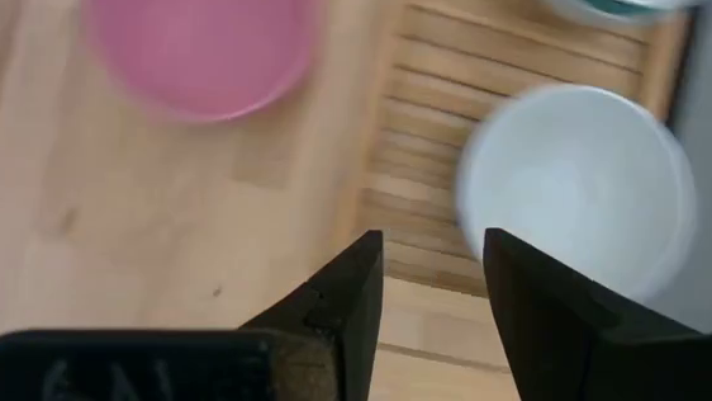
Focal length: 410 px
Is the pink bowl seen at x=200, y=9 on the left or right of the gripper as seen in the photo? left
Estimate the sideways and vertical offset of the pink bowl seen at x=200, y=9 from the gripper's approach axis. 0.166 m to the left / 0.065 m up
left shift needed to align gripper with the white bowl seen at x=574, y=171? nope
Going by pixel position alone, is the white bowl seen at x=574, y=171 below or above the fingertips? above
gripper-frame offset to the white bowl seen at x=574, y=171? 0.116 m to the right / 0.042 m down / 0.170 m forward
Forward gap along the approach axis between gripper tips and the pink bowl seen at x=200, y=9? around 0.256 m
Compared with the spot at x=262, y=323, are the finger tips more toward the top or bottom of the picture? top
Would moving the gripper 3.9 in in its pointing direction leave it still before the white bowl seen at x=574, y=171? yep
